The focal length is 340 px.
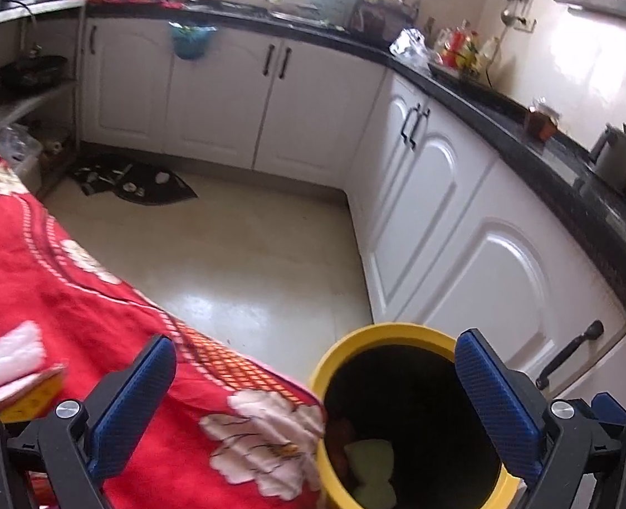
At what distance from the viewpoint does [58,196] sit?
108.7 centimetres

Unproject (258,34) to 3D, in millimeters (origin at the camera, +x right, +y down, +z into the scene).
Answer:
(-199, -796, 1055)

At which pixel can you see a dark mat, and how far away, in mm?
(133, 183), 1263 mm

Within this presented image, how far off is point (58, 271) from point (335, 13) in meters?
1.725

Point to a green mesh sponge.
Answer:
[370,476]

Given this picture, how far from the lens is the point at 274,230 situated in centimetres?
132.7

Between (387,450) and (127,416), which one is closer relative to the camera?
(127,416)

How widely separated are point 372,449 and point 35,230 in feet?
1.774

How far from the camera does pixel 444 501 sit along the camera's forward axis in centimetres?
34.4

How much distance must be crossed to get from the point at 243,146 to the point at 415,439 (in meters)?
1.245

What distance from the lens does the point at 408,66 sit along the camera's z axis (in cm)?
91.9

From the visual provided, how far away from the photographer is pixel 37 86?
848 millimetres

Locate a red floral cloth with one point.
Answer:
[5, 253]

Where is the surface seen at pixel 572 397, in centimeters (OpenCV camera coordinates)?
(31.4, 17.6, 30.2)

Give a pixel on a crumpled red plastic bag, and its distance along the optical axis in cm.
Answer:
(340, 434), 47.7 cm

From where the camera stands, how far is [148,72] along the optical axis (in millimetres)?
1101

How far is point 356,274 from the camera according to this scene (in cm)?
125.8

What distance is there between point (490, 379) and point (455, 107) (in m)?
0.704

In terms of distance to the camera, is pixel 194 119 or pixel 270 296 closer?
pixel 270 296

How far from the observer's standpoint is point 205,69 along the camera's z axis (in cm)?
112.4

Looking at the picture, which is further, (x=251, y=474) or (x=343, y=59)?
(x=343, y=59)
